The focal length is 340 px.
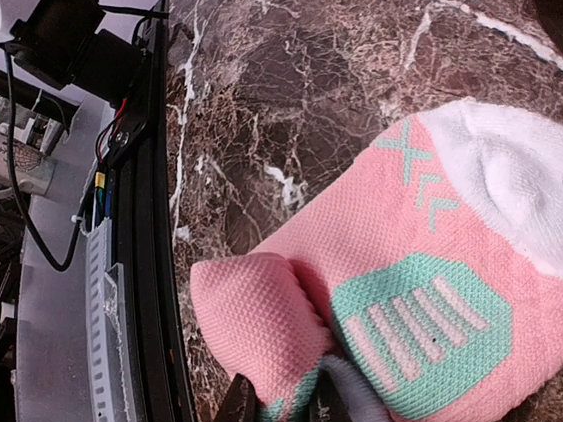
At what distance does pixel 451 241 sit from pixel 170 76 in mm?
273

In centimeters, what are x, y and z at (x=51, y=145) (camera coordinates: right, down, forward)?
(-47.1, -13.4, 58.4)

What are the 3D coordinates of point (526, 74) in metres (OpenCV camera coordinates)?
(0.086, -0.048, 0.092)

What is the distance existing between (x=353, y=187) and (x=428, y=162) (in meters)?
0.025

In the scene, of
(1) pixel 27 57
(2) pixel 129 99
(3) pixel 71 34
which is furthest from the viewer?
(2) pixel 129 99

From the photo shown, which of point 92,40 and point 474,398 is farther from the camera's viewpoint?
point 92,40

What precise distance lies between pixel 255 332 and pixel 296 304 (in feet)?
0.043

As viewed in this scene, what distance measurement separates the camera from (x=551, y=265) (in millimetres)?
60

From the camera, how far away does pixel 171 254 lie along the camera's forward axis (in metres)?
0.190

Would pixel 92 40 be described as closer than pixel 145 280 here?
No

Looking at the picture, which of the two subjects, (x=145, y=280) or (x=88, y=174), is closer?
(x=145, y=280)

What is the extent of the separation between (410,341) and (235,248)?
0.101 metres

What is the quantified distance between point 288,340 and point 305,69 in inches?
5.38

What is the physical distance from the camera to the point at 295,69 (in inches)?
6.65

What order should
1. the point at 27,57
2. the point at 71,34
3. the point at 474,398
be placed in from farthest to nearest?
the point at 71,34, the point at 27,57, the point at 474,398

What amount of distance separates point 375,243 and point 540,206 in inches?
1.81

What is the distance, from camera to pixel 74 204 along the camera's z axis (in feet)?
1.118

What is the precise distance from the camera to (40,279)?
377 mm

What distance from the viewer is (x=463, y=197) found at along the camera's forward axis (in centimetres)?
7.8

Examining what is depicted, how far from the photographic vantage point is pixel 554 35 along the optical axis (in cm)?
8.6

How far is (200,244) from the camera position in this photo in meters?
0.175

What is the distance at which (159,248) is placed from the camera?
20.0cm

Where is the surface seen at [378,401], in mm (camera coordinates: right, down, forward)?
(23, 45, 70)
